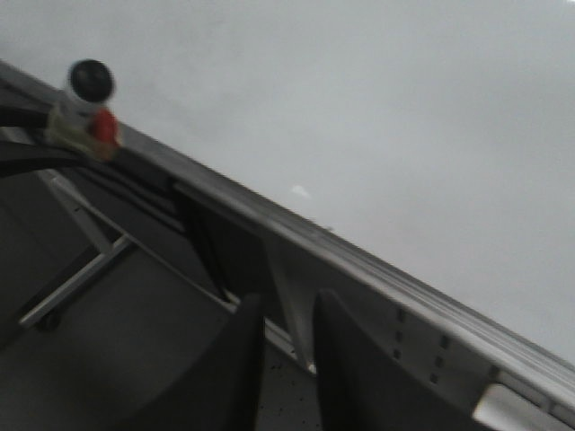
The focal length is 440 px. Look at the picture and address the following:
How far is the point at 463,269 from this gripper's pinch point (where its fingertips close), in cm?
15.4

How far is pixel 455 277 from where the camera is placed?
0.242 m

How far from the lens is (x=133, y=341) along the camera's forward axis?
124.4 centimetres

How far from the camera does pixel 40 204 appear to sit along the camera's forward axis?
1.148m

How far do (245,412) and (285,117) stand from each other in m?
0.249

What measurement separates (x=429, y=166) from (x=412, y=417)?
0.675 feet

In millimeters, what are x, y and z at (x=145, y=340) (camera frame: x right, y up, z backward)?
(-407, -377, -1242)

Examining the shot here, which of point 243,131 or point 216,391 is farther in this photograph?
point 243,131

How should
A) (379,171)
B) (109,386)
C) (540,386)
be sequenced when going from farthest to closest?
(109,386)
(379,171)
(540,386)

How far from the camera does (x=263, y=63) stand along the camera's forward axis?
0.311m

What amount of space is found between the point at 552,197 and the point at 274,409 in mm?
1032

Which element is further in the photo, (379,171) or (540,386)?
(379,171)

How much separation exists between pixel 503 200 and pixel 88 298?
53.37 inches

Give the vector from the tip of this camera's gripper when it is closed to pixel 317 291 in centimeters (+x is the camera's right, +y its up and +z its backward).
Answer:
(2.8, -6.0, -35.6)

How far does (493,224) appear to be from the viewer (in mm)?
234

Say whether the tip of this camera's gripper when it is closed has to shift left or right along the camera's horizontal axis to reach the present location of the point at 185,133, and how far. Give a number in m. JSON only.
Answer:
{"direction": "left", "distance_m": 0.084}

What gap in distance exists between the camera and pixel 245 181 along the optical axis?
0.316 meters

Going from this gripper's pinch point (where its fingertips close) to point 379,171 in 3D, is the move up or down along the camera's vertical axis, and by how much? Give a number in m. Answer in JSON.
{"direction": "up", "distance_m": 0.053}

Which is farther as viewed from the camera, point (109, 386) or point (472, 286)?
point (109, 386)

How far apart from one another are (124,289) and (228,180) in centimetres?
115.9

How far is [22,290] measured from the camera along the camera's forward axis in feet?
3.939

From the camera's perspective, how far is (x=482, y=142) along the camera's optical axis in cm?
23.8

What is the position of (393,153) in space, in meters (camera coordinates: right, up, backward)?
(0.061, 0.031, -0.262)

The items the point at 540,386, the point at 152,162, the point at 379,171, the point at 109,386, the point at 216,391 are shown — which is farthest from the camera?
the point at 109,386

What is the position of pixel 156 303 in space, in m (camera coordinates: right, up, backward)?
(-0.398, -0.287, -1.309)

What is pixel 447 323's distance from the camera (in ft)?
0.789

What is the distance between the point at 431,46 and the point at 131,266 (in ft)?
4.330
